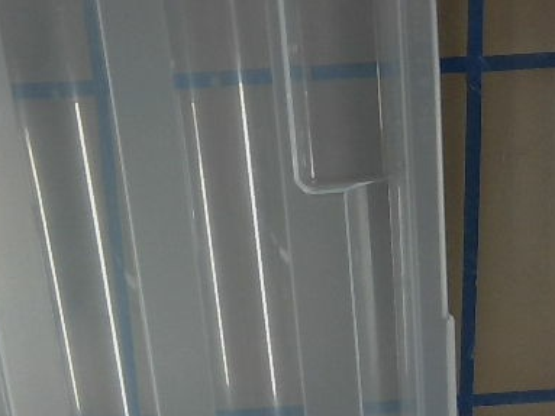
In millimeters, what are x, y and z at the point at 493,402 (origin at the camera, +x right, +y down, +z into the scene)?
(156, 141, 498)

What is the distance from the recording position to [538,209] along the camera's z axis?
46.7cm

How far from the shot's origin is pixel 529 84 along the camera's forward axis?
1.466ft

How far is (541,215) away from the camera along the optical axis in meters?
0.468

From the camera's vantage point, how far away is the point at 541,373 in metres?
0.495

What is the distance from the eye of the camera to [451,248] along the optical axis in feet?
1.538

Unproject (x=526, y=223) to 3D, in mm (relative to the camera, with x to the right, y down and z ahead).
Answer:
(169, 11, 468)

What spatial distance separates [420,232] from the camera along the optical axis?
0.933 feet

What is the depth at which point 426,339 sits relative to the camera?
0.965 ft

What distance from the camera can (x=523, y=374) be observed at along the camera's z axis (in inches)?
19.47

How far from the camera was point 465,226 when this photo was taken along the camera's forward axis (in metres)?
0.466

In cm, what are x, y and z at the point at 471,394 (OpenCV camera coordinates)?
(14.0, 13.5, 49.5)
